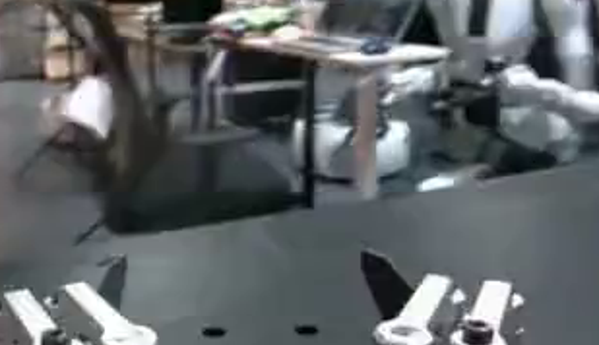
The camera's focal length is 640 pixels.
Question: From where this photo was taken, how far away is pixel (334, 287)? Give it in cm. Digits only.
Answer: 55

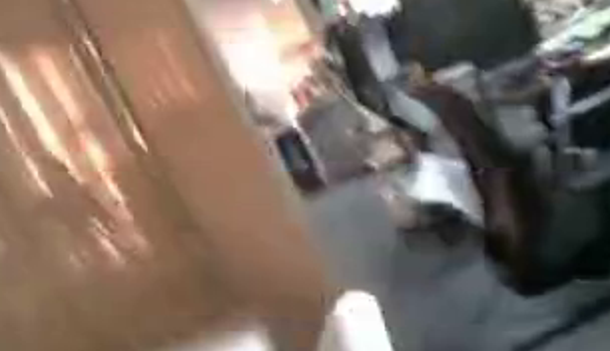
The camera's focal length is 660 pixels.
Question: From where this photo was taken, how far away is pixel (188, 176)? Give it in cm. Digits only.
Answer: 127

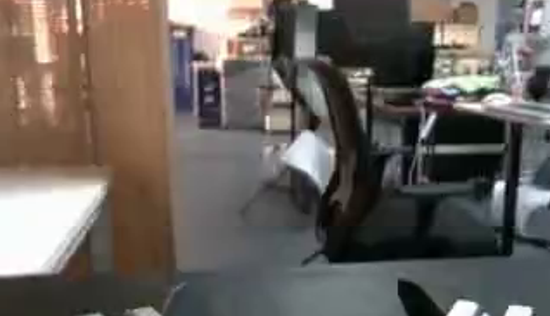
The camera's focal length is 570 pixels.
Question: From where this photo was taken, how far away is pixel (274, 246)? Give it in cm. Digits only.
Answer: 312

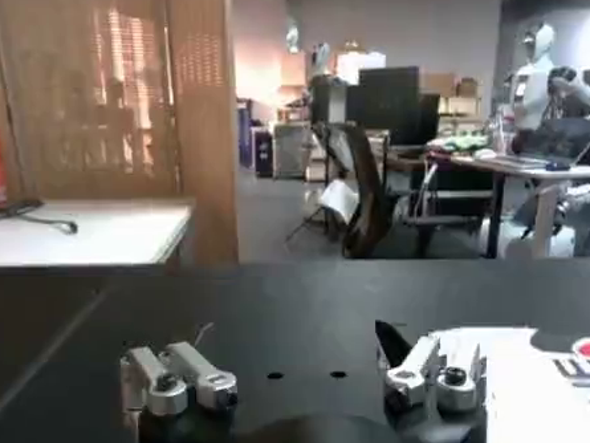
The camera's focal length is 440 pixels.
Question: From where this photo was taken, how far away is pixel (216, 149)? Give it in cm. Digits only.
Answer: 122

